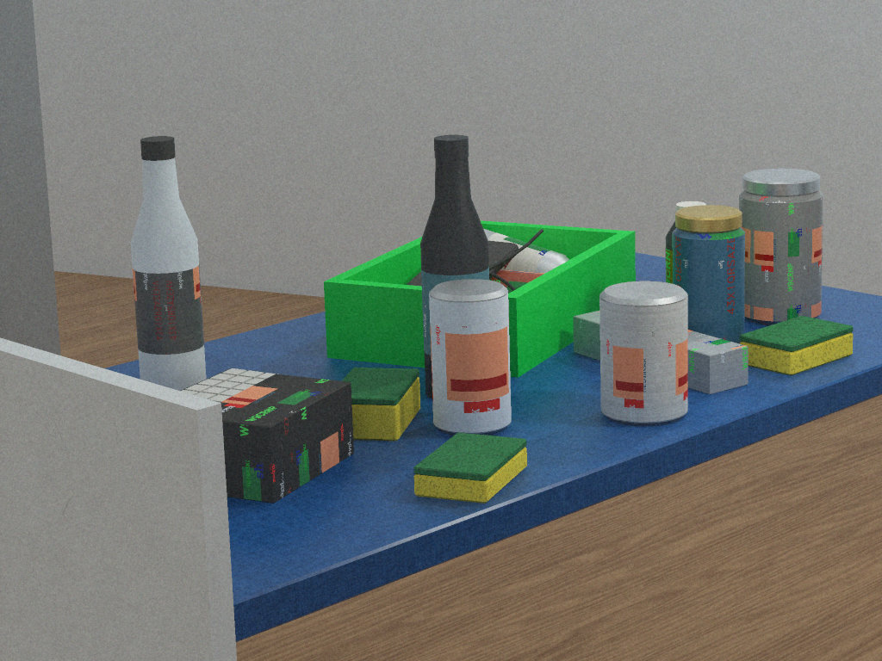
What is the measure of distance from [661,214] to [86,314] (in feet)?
4.503

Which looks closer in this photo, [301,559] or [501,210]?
[301,559]

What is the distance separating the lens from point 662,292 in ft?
5.827

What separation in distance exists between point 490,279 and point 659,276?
10.92 inches

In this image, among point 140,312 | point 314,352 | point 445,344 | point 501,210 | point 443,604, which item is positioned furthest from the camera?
point 501,210

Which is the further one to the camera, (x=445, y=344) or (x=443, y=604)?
(x=443, y=604)

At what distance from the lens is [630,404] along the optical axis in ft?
5.824

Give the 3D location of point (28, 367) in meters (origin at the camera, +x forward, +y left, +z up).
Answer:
(1.503, 0.293, -0.026)

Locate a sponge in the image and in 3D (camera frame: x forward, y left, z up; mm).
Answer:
(470, 467), at (1614, -23, -105)

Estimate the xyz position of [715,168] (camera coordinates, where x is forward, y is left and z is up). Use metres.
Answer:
(4.493, -0.583, 0.345)

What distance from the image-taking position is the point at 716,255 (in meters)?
1.927

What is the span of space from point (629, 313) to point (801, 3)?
2709 mm

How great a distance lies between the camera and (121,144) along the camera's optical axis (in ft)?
17.064

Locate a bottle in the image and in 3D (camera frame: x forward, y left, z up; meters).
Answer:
(166,276), at (1.882, 0.244, 0.048)

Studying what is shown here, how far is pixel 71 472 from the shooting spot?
4.891 feet

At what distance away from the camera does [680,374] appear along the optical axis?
70.06 inches

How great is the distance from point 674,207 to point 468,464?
9.836 feet

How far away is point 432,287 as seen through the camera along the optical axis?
1.848m

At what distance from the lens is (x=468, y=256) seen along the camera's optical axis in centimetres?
183.6
